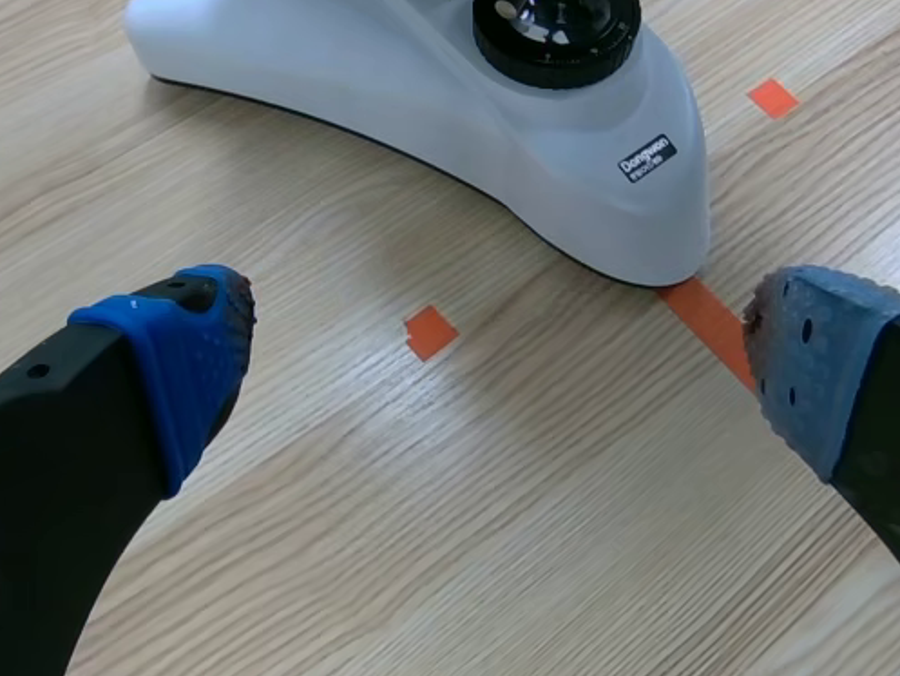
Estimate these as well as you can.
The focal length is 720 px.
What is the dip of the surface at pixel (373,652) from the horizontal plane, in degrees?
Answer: approximately 0°
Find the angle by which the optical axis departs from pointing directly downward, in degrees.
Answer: approximately 23°
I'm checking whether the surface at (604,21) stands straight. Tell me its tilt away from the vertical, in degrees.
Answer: approximately 73°
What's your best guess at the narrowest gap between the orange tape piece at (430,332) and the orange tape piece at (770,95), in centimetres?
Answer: approximately 19.6 cm
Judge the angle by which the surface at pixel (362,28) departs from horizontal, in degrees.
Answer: approximately 26°
